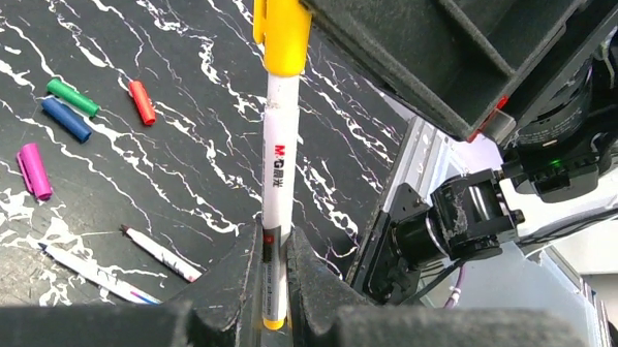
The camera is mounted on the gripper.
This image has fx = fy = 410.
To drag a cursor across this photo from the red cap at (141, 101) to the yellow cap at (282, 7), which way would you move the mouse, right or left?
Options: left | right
right
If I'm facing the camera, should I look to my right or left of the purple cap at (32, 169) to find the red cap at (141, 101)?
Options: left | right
left
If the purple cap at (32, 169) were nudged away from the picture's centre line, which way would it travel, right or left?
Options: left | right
left
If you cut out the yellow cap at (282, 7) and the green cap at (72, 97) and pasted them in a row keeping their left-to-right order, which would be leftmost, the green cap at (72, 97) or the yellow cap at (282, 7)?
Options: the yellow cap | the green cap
the green cap
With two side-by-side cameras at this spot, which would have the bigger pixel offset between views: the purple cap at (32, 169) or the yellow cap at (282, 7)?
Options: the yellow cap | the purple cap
the yellow cap
